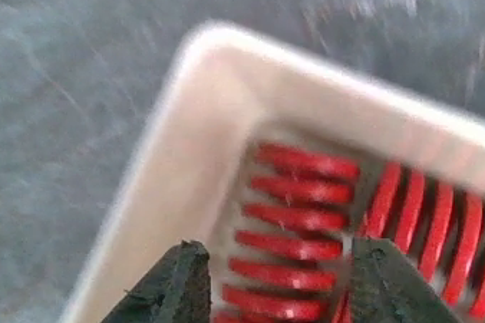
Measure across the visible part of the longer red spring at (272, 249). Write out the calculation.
Physical size ≈ 2.6 cm
Edge pixels: (236, 241), (327, 263)
Apparent size = √((327 − 236)² + (263 − 241)²) = 94 px
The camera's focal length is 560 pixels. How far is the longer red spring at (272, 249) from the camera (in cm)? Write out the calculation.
Distance from the camera = focal length × physical size ÷ apparent size = 560 × 2.6 ÷ 94 = 15.5 cm
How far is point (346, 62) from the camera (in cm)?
17.9
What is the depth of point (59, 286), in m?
0.18
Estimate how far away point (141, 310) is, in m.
0.07
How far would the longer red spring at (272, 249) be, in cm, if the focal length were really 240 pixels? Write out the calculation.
Distance from the camera = focal length × physical size ÷ apparent size = 240 × 2.6 ÷ 94 = 6.6 cm
